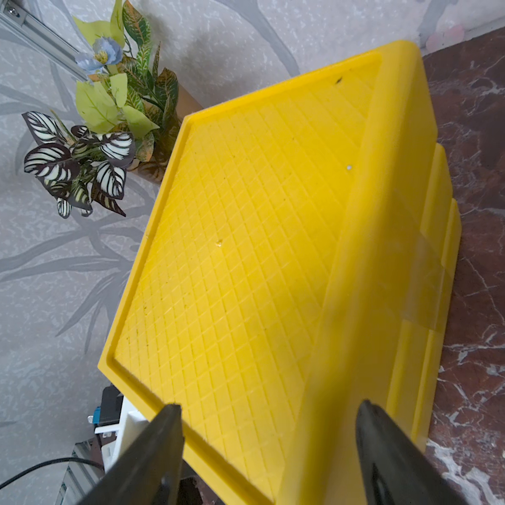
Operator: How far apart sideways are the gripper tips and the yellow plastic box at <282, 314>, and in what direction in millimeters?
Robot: 5 mm right
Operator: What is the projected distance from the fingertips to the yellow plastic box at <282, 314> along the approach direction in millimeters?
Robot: 42 mm
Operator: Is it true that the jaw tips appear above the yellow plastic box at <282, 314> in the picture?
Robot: no
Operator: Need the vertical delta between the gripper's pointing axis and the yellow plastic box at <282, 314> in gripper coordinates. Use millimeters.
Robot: 7 mm up
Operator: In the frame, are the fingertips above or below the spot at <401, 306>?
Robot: below
